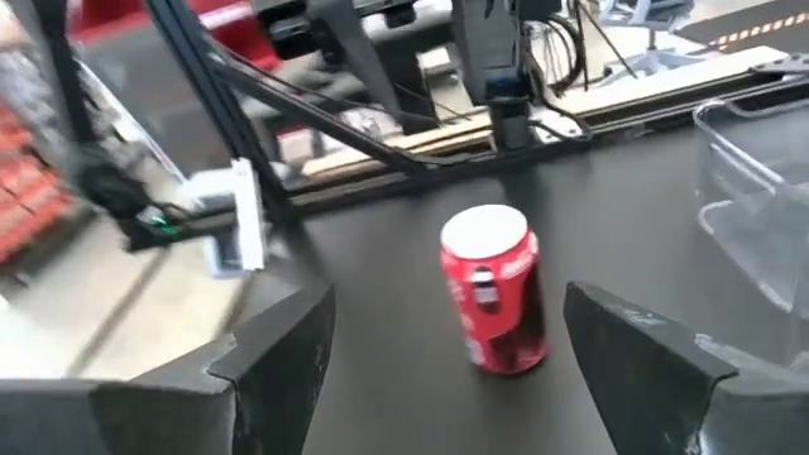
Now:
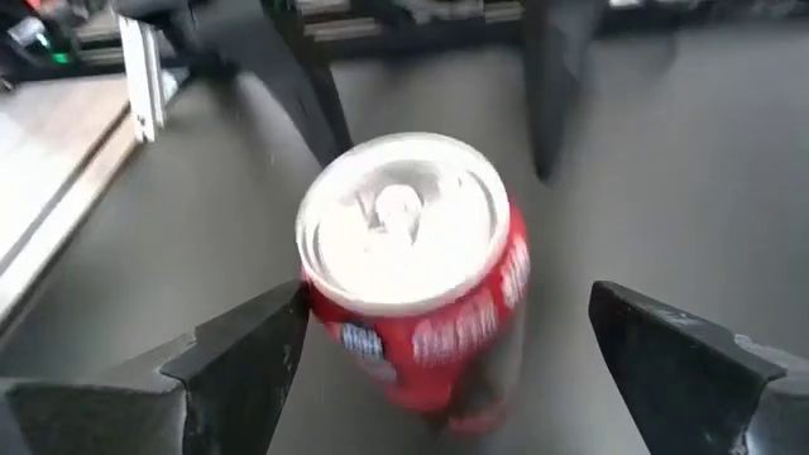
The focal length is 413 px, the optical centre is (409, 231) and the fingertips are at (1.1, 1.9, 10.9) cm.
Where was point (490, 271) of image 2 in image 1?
[519, 242]
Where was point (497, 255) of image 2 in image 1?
[522, 237]
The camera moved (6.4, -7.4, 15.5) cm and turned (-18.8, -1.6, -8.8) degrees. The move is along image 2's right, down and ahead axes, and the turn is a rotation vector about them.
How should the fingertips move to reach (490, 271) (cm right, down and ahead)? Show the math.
Match in image 1: (519, 242)
Lens distortion: small
With the camera's turn undone = (519, 242) rotated by (18.8, 1.6, 8.8) degrees = (544, 122)
Disparity in y = 122 - 271 = -149 px
Pixels from centre = 122 - 231 = -109 px
Depth = (focal length · move down - pixels from centre · move ahead) / disparity = (413 · (-7.4) - (-109) · 15.5) / (-149) = (-3056.2 - (-1689.5)) / (-149) = -1366.7 / (-149) = 9.2 cm
Right of the camera = (x - centre x) · depth / focal length = (490 - 409) · 9.2 / 413 = 1.8 cm
Down from the camera = (y - centre y) · depth / focal length = (271 - 231) · 9.2 / 413 = 0.9 cm
Offset = (right, down, depth) - fingertips = (1.8, 0.9, 9.2) - (1.1, 1.9, 10.9) = (0.7, -1.0, -1.7) cm
Would the fingertips close on that exact spot? maybe
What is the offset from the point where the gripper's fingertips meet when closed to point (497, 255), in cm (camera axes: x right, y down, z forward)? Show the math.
Match in image 1: (522, 237)
Lens distortion: small
With the camera's turn undone = (522, 237) rotated by (18.8, 1.6, 8.8) degrees = (548, 117)
Disparity in y = 117 - 255 = -138 px
Pixels from centre = 117 - 231 = -114 px
Depth = (focal length · move down - pixels from centre · move ahead) / disparity = (413 · (-7.4) - (-114) · 15.5) / (-138) = (-3056.2 - (-1767)) / (-138) = -1289.2 / (-138) = 9.3 cm
Right of the camera = (x - centre x) · depth / focal length = (497 - 409) · 9.3 / 413 = 2.0 cm
Down from the camera = (y - centre y) · depth / focal length = (255 - 231) · 9.3 / 413 = 0.5 cm
Offset = (right, down, depth) - fingertips = (2.0, 0.5, 9.3) - (1.1, 1.9, 10.9) = (0.9, -1.4, -1.6) cm
Would the fingertips close on that exact spot? maybe
